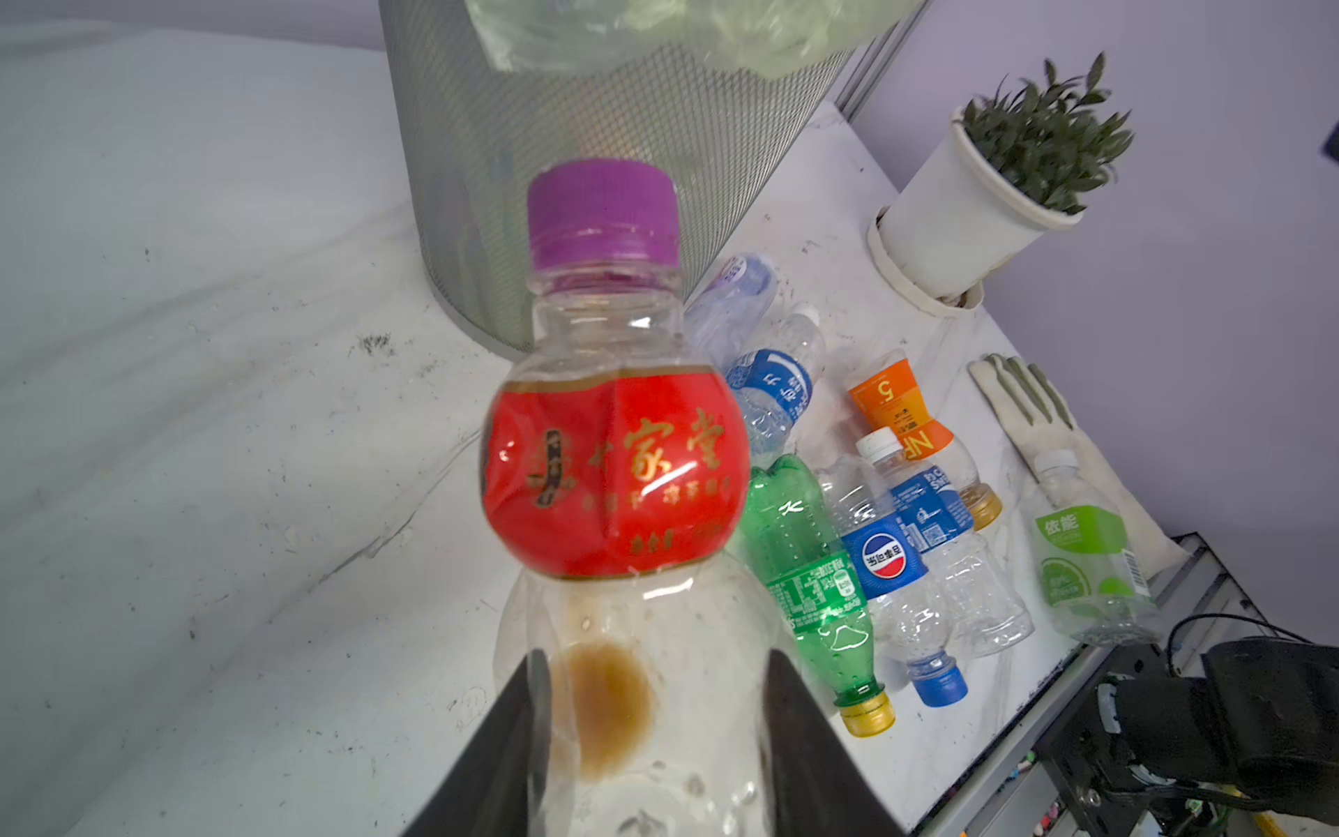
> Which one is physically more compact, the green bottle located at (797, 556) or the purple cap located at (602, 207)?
purple cap
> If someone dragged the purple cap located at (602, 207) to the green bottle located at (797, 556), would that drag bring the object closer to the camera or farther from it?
farther
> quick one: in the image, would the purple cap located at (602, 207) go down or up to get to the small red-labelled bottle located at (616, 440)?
down
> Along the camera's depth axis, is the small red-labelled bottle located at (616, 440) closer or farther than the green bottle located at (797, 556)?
closer
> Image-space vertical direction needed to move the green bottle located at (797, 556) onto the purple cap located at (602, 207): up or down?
up
